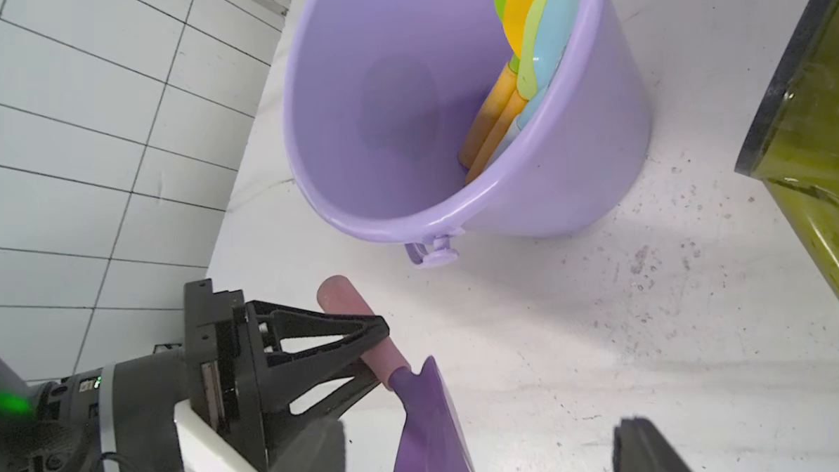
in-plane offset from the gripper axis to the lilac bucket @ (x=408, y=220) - 3.4 cm left; 2.5 cm down
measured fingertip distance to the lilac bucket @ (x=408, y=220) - 12.6 cm
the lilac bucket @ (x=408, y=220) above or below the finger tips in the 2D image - above
